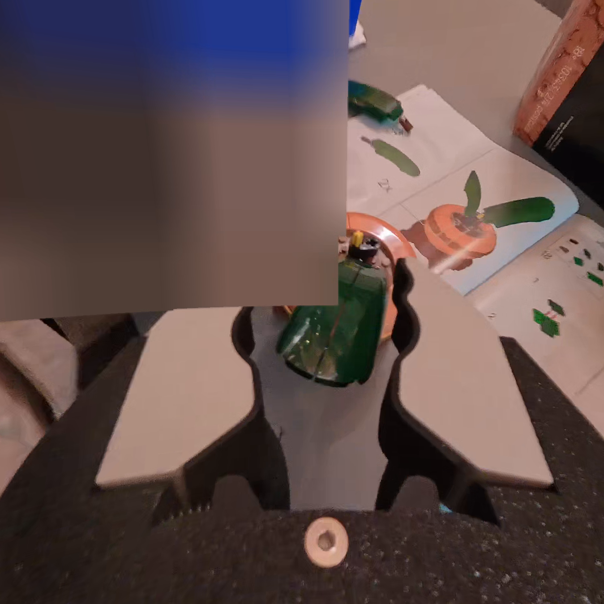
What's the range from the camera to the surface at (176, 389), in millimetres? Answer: About 79 mm
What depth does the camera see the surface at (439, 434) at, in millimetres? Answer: About 66 mm
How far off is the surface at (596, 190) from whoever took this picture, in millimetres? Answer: About 289 mm
